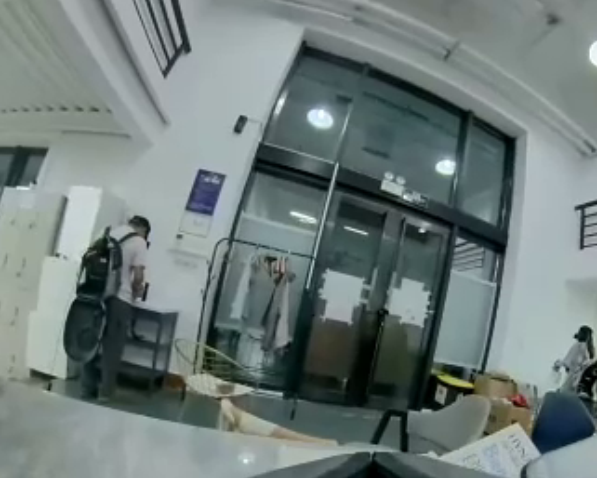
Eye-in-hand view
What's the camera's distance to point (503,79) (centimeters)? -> 334.5 cm
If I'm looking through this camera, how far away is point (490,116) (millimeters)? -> 3782 mm
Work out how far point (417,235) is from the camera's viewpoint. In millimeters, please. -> 3379 mm
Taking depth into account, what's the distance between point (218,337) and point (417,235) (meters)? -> 2.657 m
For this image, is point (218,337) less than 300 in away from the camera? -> yes
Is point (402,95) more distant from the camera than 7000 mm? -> no
